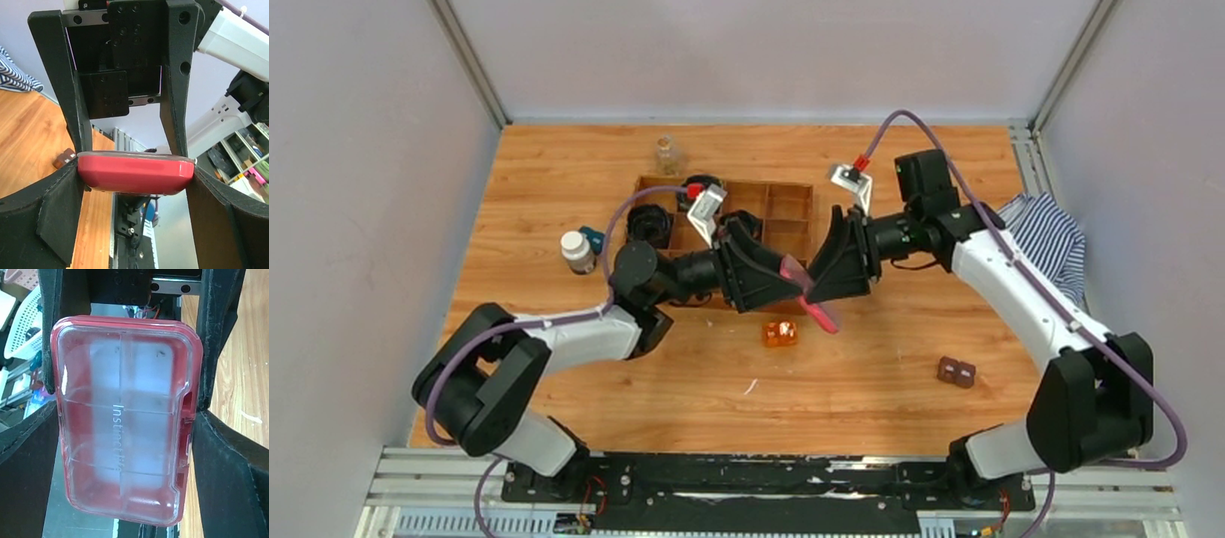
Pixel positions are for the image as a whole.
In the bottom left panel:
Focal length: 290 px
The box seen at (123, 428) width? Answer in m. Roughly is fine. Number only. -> 0.06
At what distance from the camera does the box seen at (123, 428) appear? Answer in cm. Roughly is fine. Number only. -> 13
